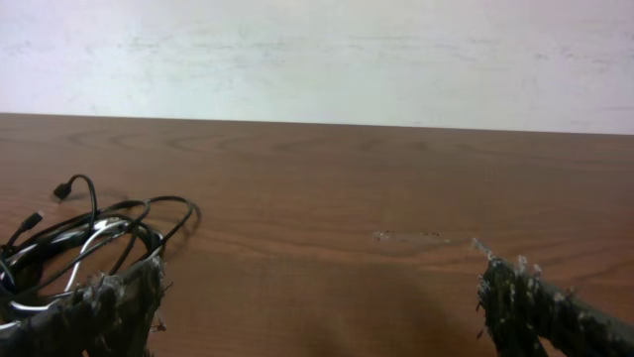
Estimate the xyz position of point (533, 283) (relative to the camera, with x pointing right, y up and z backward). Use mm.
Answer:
(51, -25, -74)

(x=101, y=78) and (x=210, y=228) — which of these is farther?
(x=101, y=78)

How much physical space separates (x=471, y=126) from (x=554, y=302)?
1.896ft

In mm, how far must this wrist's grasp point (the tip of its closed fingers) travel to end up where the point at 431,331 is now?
206

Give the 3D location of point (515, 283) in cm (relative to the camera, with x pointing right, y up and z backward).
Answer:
(5.0, -2.6, -7.9)

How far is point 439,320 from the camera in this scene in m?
0.264

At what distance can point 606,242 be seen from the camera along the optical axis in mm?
335

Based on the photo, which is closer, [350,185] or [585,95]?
[350,185]

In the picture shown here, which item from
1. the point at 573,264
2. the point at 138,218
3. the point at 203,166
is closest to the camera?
the point at 573,264

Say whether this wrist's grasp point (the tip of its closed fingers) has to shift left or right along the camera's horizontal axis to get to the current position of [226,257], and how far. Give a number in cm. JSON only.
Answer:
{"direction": "left", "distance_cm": 8.9}

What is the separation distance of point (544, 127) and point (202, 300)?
61.4 centimetres

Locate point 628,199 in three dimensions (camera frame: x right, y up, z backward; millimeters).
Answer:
(393, -28, -398)

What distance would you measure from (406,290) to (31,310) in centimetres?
31.3

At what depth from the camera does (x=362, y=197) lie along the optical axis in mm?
412

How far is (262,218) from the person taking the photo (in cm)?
37.9

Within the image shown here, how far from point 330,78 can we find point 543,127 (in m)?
0.388

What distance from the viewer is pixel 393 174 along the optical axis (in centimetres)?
45.7

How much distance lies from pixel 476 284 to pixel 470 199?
0.138 meters

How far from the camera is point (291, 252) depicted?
33.3 centimetres

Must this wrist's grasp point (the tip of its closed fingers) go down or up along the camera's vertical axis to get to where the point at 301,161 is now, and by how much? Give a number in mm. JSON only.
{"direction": "up", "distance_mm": 59}

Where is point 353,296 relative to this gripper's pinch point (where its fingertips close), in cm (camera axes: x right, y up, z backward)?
(3.5, -7.1, -19.1)

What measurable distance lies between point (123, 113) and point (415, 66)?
0.578 m

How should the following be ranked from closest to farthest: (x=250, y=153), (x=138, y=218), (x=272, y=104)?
1. (x=138, y=218)
2. (x=250, y=153)
3. (x=272, y=104)

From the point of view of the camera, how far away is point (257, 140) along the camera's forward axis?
556 mm

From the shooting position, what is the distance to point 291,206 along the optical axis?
1.307 ft

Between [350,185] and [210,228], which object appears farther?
[350,185]

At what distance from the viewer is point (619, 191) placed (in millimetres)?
412
